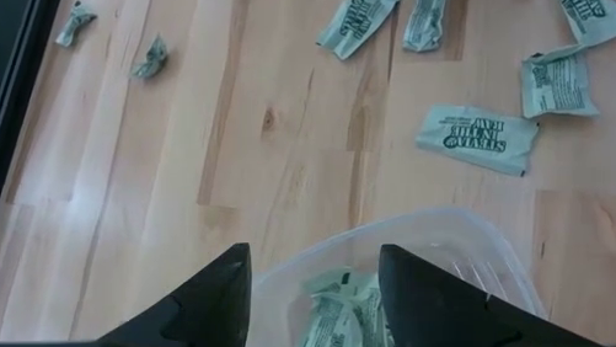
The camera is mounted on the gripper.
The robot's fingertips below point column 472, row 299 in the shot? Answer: no
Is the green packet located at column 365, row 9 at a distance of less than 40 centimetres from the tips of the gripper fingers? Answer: yes
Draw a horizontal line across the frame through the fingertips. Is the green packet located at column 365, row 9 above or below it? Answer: above
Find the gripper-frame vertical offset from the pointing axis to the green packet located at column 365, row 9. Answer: up by 8.1 centimetres
